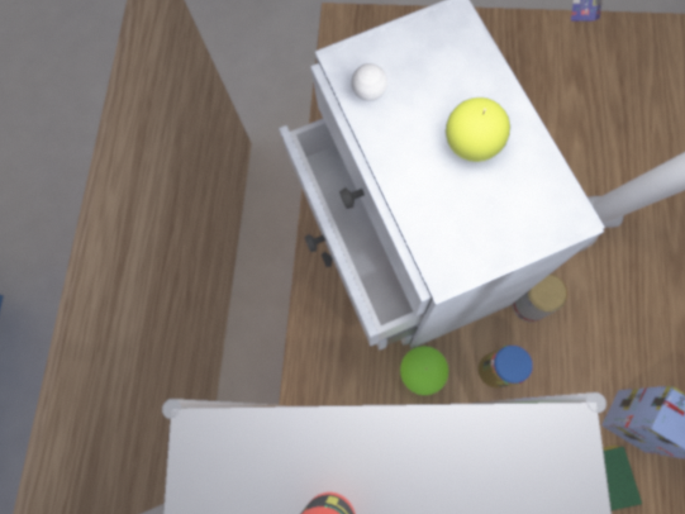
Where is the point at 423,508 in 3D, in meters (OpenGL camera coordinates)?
(0.064, -0.197, -0.431)

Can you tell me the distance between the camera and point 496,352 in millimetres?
885

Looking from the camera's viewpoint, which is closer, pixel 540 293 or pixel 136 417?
pixel 540 293

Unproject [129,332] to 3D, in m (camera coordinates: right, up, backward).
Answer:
(-0.429, -0.152, -1.117)

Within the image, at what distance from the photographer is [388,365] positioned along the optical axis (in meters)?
1.02

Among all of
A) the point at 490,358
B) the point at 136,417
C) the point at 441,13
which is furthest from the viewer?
the point at 136,417

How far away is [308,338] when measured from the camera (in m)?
1.04

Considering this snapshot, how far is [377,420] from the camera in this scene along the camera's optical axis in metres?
0.45

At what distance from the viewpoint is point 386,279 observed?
0.82 m

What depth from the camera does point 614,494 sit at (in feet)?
2.95

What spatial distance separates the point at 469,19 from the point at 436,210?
26.0 centimetres

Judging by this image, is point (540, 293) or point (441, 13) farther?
point (540, 293)

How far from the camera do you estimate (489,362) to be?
90.0cm

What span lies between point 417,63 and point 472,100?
4.69 inches

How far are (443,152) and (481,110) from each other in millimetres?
75

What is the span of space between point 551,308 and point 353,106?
49.1 centimetres

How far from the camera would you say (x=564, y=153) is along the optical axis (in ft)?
3.63
